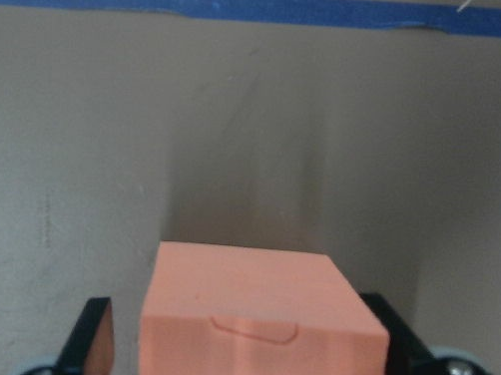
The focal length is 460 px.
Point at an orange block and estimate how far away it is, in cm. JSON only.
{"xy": [234, 313], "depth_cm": 11.6}
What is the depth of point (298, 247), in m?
0.172
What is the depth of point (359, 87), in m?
0.164
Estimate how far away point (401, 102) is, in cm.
16.4
